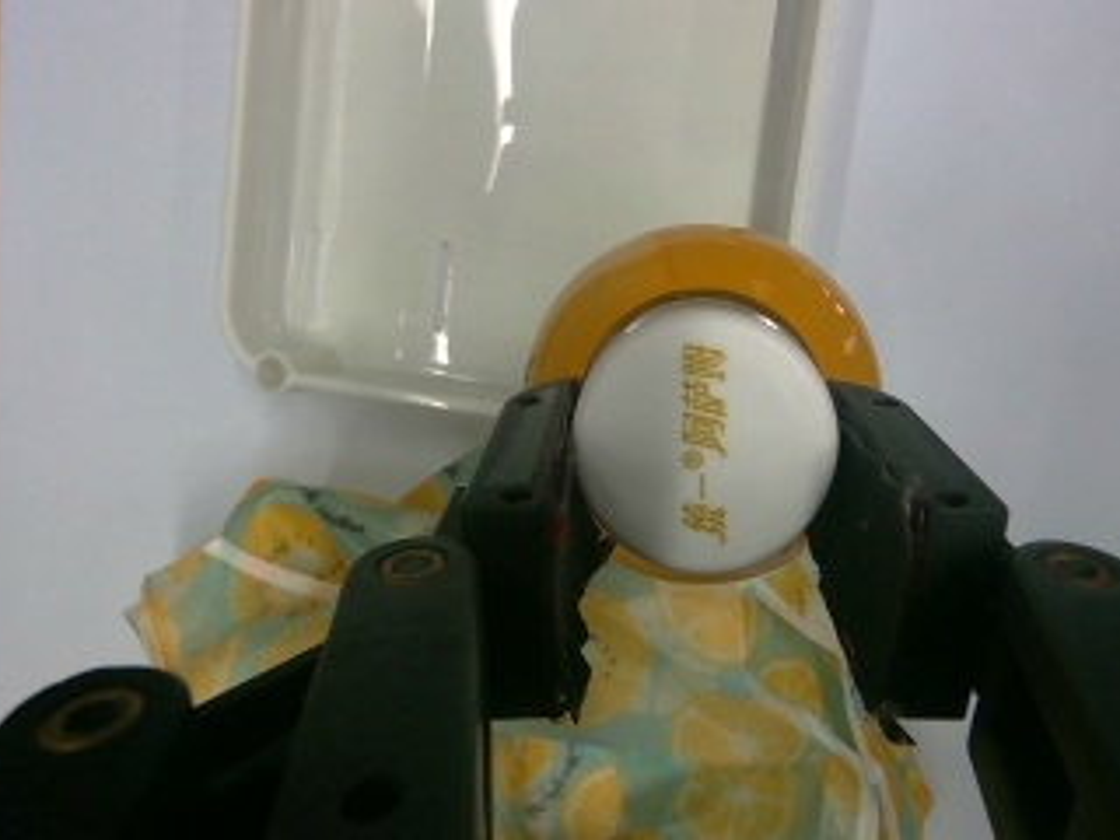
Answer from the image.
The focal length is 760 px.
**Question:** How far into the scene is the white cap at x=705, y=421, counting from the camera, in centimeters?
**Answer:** 9.0

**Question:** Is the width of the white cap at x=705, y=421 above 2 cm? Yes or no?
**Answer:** yes

